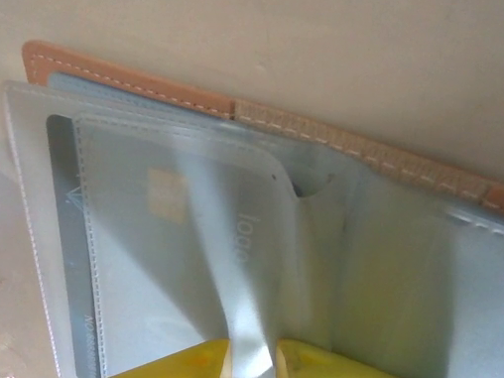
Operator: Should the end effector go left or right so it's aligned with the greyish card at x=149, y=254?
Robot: left
